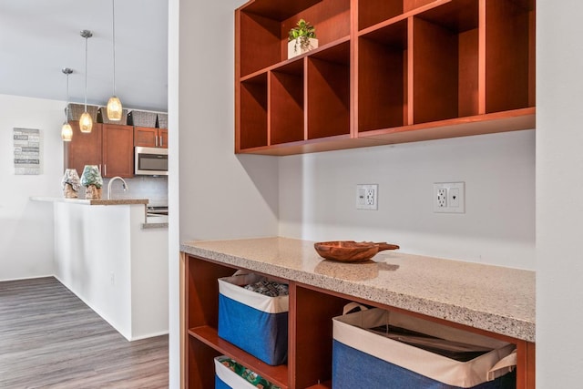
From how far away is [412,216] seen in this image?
1.55m

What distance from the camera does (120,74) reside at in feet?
15.2

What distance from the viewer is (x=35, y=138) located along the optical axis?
18.4 ft

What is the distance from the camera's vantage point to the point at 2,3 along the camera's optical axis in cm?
298

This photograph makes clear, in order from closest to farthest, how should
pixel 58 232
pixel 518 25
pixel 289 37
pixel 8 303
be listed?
pixel 518 25, pixel 289 37, pixel 8 303, pixel 58 232

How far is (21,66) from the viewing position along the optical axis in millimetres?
4340

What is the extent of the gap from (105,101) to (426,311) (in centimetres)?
594

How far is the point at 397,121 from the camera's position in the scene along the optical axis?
5.23 ft

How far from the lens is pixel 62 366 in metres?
2.76

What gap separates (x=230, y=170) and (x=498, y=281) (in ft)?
4.13

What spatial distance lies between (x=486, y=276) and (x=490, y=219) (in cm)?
24

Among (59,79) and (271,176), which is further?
(59,79)

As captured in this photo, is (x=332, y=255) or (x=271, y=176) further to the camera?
(x=271, y=176)

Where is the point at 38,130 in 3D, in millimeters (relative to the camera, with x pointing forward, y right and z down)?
(5633, -3325, -839)

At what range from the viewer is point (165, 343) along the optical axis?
320 centimetres

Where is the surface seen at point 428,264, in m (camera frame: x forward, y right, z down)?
(1.33, 0.43, 0.22)

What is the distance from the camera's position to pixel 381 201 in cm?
166

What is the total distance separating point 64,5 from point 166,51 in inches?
40.3

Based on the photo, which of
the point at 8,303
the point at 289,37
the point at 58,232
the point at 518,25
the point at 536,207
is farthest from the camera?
the point at 58,232

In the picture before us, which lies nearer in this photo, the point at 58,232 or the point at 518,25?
the point at 518,25

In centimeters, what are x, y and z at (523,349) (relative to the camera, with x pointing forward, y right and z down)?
(78, 42, 28)

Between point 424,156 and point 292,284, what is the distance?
667 millimetres

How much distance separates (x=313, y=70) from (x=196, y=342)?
124 cm
